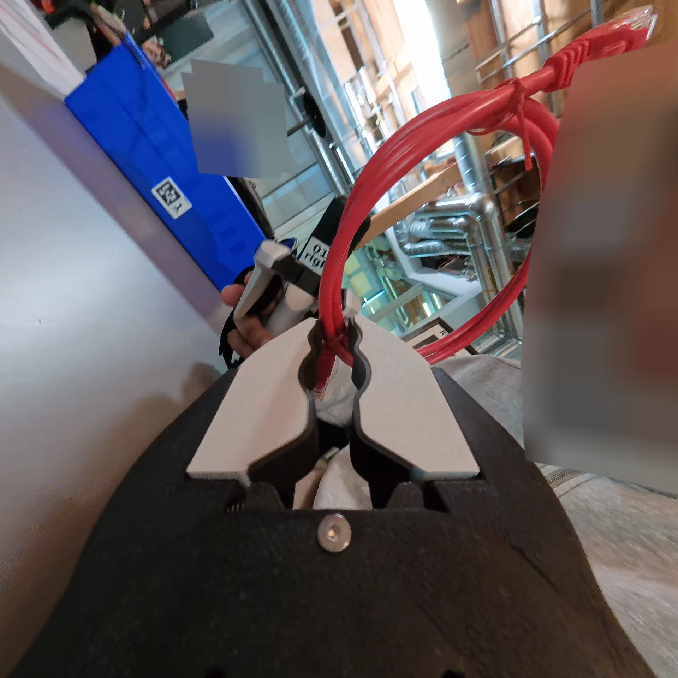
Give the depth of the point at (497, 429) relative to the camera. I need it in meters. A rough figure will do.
around 0.07 m

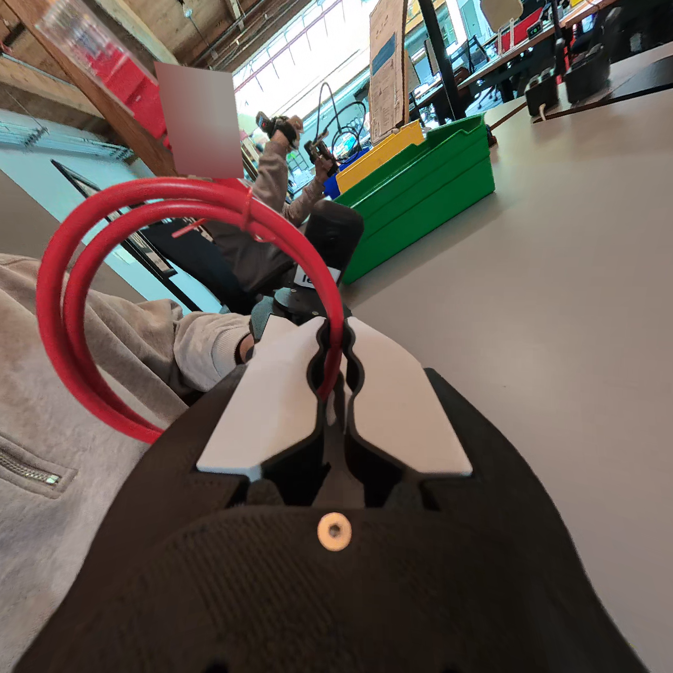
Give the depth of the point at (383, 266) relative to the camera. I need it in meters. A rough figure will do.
around 0.45 m

